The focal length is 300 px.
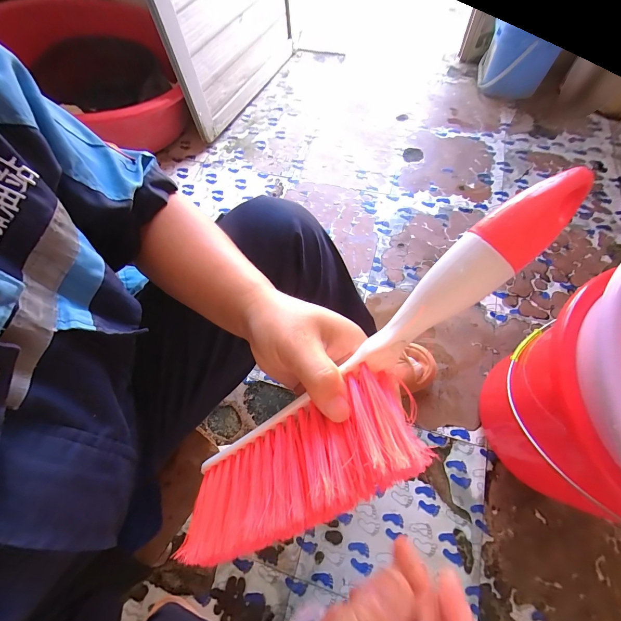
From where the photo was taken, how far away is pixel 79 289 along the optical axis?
0.19m

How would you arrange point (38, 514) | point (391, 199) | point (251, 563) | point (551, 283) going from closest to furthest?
point (38, 514)
point (251, 563)
point (551, 283)
point (391, 199)

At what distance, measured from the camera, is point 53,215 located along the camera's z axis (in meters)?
0.18

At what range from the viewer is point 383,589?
130 millimetres

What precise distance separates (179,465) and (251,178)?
821 mm

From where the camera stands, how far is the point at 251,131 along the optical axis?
1.08m

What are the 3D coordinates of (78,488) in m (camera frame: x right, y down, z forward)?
(-0.137, 0.105, 0.176)

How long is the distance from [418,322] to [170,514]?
463mm

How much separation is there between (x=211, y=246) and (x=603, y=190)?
4.008ft

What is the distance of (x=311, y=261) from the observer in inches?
13.19

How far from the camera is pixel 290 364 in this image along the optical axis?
0.17m

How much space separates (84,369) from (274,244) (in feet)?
0.69

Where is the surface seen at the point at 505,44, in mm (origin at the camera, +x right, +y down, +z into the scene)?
(733, -999, 1122)

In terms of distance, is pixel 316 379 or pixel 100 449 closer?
pixel 316 379

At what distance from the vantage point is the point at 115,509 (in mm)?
199

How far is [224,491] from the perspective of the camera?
20.8 centimetres

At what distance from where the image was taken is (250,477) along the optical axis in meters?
0.20

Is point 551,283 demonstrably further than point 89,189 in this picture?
Yes

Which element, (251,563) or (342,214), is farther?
(342,214)

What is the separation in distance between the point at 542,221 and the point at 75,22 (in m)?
1.66

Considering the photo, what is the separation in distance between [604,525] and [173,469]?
0.76 meters

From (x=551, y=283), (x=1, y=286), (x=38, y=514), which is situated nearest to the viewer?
(x=1, y=286)

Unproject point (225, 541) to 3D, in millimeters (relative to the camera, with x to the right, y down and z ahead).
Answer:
(-51, 138, 179)
